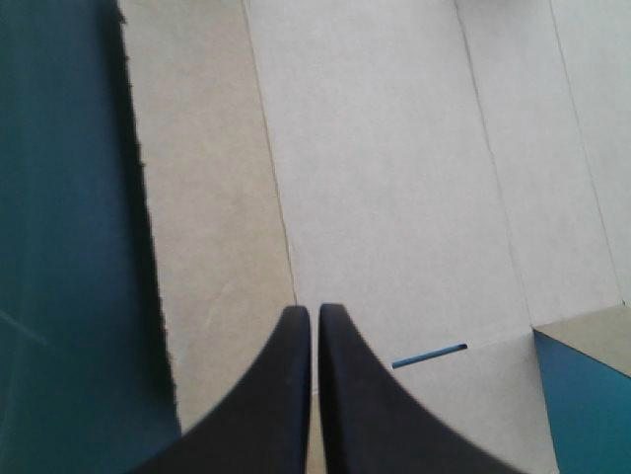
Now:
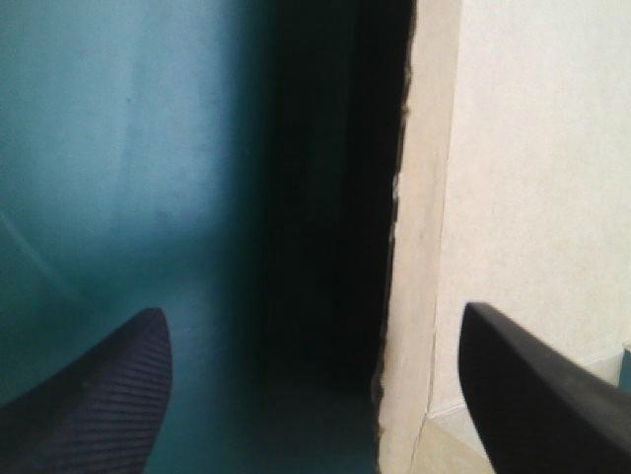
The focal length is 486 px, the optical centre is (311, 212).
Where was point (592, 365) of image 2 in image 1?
[494, 347]
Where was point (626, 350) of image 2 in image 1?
[536, 330]
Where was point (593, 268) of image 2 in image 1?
[466, 260]
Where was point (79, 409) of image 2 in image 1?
on the gripper
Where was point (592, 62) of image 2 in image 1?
[410, 102]
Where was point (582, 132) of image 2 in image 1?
[416, 155]
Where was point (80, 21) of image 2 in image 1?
out of view
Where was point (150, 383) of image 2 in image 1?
on the gripper
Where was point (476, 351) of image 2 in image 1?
on the gripper
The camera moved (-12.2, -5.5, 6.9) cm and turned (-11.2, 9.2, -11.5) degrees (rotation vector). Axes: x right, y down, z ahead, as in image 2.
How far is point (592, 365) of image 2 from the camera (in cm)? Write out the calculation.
Match in image 1: (494, 347)
Lens distortion: small
With the camera's turn undone = (494, 347) rotated by (11.2, -9.2, 11.5) degrees = (386, 269)
Disparity in x = 386 - 592 = -206 px
Pixels from centre = 386 - 311 = 75 px
Depth = (focal length * move right - pixels from centre * move ahead) / disparity = (486 * (-12.2) - 75 * 6.9) / (-206) = (-5929.2 - 517.5) / (-206) = -6446.7 / (-206) = 31.3 cm
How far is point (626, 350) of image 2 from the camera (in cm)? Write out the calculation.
Match in image 1: (536, 330)
Lens distortion: small
With the camera's turn undone = (536, 330) rotated by (11.2, -9.2, 11.5) degrees = (426, 261)
Disparity in x = 426 - 626 = -200 px
Pixels from centre = 426 - 311 = 115 px
Depth = (focal length * move right - pixels from centre * move ahead) / disparity = (486 * (-12.2) - 115 * 6.9) / (-200) = (-5929.2 - 793.5) / (-200) = -6722.7 / (-200) = 33.6 cm
